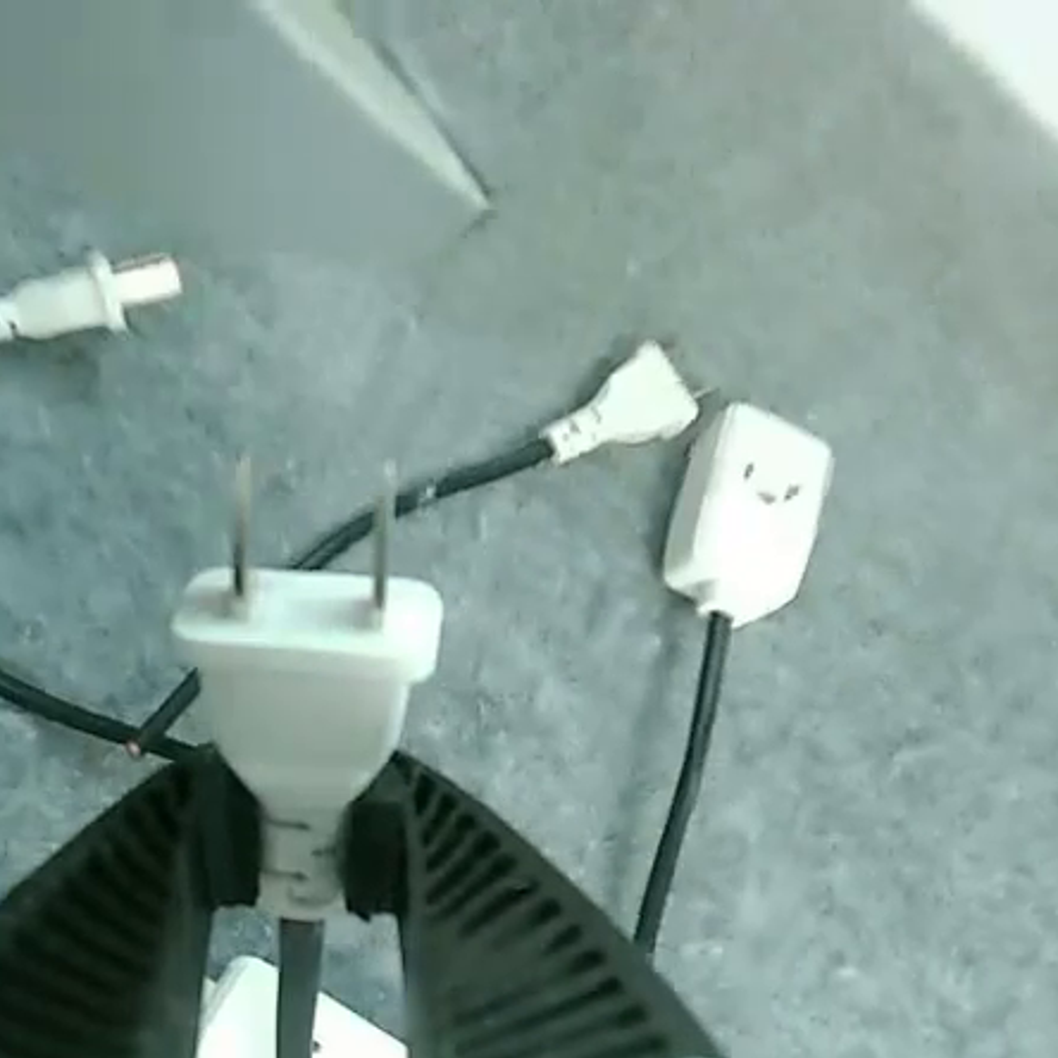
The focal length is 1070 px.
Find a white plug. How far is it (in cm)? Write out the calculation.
Pixel: (761, 475)
Edge pixels: (680, 495), (812, 537)
Size in the image = √((812 - 680)² + (537 - 495)²) = 139 px
True size ≈ 3.2 cm
Distance = focal length × true size / size in the image = 1070 × 3.2 / 139 = 24.6 cm
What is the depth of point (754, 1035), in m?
0.236
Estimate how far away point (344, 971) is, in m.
0.220
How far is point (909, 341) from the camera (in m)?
0.313
